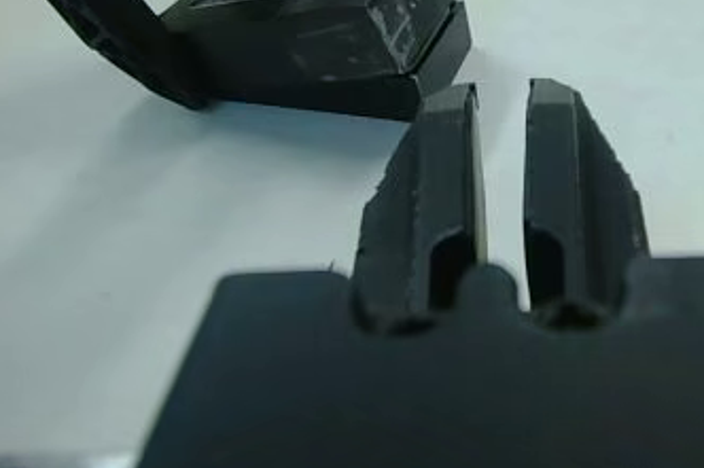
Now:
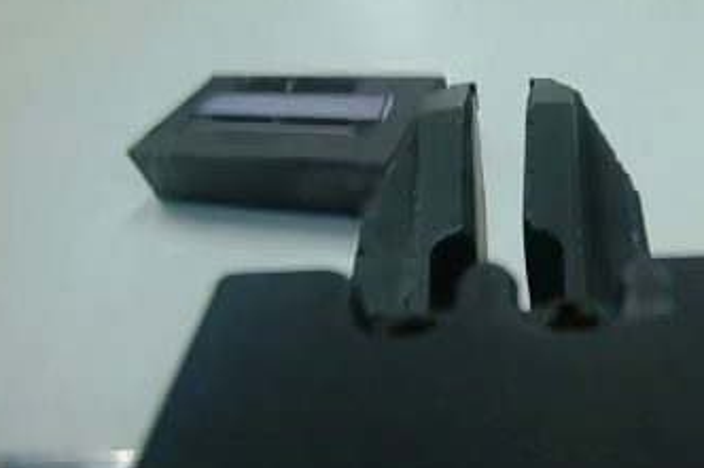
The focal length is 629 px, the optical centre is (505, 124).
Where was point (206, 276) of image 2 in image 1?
[206, 175]
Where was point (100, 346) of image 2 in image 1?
[102, 239]
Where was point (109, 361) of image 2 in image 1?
[112, 253]
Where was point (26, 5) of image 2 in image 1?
out of view
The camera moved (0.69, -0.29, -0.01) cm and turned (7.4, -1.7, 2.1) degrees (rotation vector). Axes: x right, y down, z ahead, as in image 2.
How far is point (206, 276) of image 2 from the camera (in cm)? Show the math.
Match in image 1: (206, 175)
Lens distortion: small
Corrected for the turn = (206, 175) rotated by (-7.4, 1.7, -2.1) degrees = (226, 268)
Shift in x = 226 - 206 = 20 px
Pixels from centre = 226 - 505 = -279 px
Depth = (focal length * move right - pixels from centre * move ahead) / shift = (629 * 0.69 - (-279) * (-0.01)) / 20 = (434.01 - 2.79) / 20 = 431.22 / 20 = 21.6 cm
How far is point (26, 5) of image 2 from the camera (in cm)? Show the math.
Match in image 1: out of view, so can't triangulate
Estimated depth ≈ 49.1 cm
